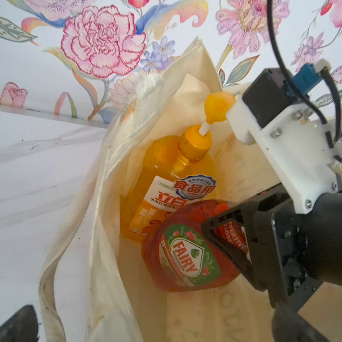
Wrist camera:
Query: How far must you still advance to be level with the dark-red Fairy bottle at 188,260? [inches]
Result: 5.5
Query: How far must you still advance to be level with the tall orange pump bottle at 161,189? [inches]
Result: 7.9
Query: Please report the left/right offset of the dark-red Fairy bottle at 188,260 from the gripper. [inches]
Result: right: 1.4
